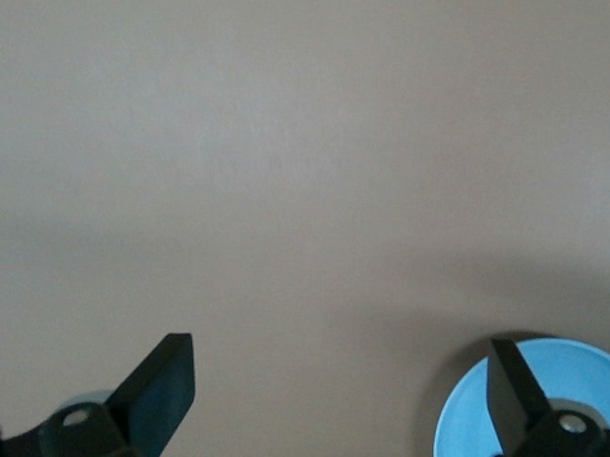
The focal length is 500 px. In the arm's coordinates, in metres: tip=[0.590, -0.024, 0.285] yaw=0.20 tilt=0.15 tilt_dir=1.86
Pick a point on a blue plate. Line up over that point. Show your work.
Blue plate: pixel (573, 371)
Where the gripper would land: (367, 260)
Gap right in the image ≈ 0.182 m
Gap up in the image ≈ -0.100 m
Image right, in the arm's axes = (cos(yaw), sin(yaw)) = (cos(0.20), sin(0.20)) = (0.980, 0.199)
Image up, in the arm's axes = (-sin(yaw), cos(yaw)) = (-0.199, 0.980)
Move = gap right × image right + gap up × image up = 0.182 × (0.980, 0.199) + (-0.100) × (-0.199, 0.980) = (0.198, -0.062) m
Goal = tip + move = (0.590, -0.024) + (0.198, -0.062) = (0.788, -0.086) m
Distance to move = √(0.198² + (-0.062)²) = 0.207 m
Lined up to begin with (within 0.02 m)? 0.207 ≥ 0.02, so no
